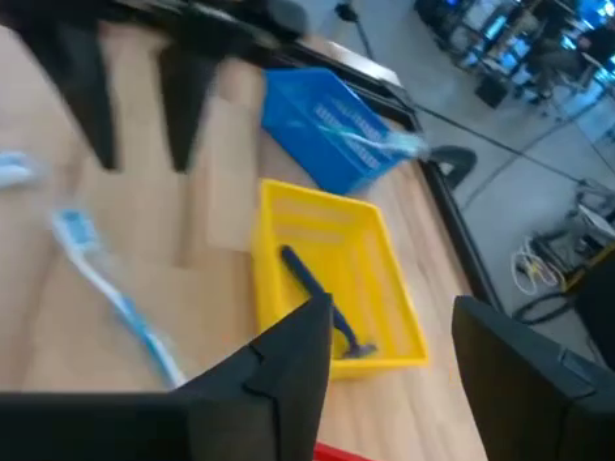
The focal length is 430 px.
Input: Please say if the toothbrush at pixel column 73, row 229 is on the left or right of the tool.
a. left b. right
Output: a
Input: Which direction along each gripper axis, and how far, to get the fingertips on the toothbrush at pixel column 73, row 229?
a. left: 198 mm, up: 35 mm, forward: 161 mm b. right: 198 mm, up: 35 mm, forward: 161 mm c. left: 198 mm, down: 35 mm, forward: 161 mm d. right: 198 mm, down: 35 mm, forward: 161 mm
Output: c
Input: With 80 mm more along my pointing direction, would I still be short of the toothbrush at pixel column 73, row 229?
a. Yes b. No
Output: a
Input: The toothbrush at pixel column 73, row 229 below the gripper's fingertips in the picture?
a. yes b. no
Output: b
